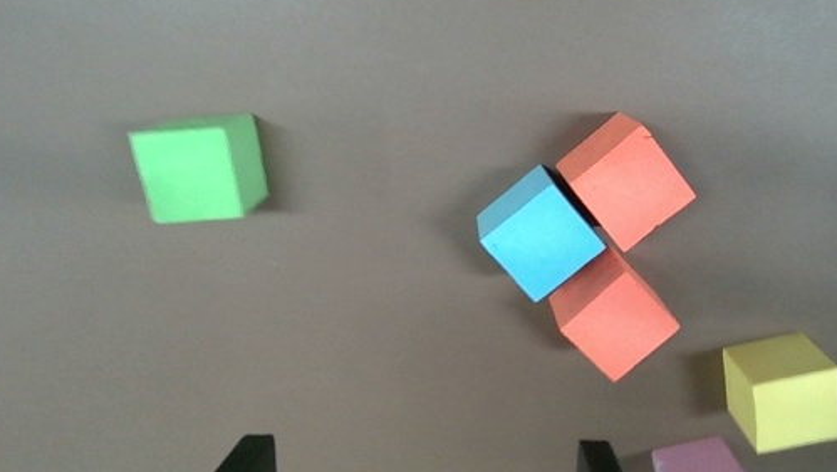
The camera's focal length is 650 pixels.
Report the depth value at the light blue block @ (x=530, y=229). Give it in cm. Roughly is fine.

Roughly 43 centimeters.

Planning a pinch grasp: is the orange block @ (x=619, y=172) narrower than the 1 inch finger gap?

No

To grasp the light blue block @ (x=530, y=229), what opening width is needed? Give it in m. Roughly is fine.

Around 0.06 meters across.

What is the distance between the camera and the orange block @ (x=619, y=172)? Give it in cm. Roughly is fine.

Estimated at 42 centimeters.

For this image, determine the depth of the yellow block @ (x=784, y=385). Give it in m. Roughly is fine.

Close to 0.47 meters.

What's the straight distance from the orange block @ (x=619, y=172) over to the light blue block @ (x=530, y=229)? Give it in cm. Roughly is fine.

Estimated: 7 centimeters.

